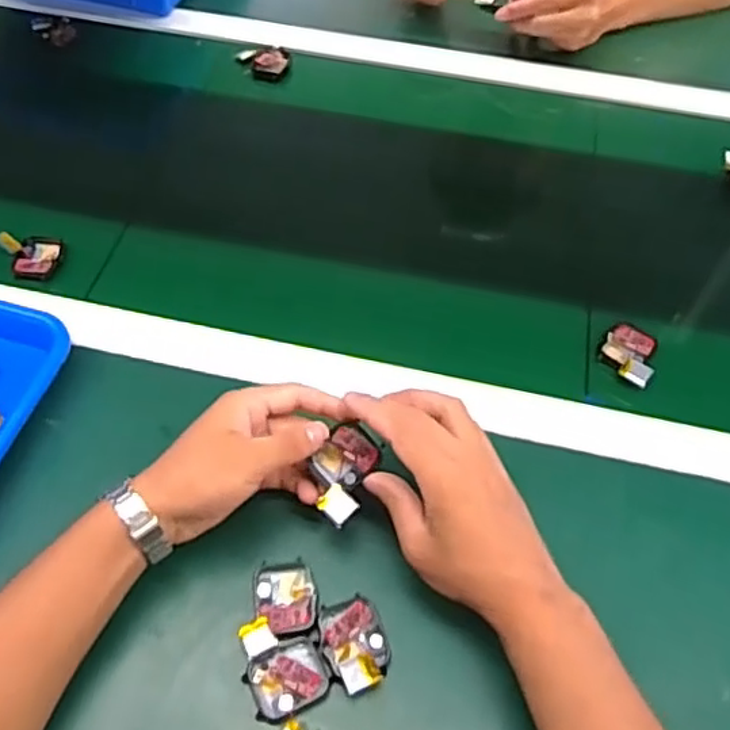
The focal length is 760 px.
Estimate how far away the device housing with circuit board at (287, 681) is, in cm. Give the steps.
Opposite edges: (252, 699), (324, 660)
Physical size ≈ 4.9 cm
Size in pixels = sqrt((324 - 252)^2 + (699 - 660)^2) = 82 px
Depth = focal length * physical size / size in pixels = 760 * 4.9 / 82 = 45.4 cm
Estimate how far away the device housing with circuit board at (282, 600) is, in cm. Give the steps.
Opposite edges: (284, 563), (284, 638)
Physical size ≈ 4.7 cm
Size in pixels = 638 - 563 = 75 px
Depth = focal length * physical size / size in pixels = 760 * 4.7 / 75 = 47.6 cm
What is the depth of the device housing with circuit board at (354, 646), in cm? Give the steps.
Opposite edges: (338, 604), (372, 688)
Physical size ≈ 5.5 cm
Size in pixels = sqrt((372 - 338)^2 + (688 - 604)^2) = 91 px
Depth = focal length * physical size / size in pixels = 760 * 5.5 / 91 = 45.9 cm
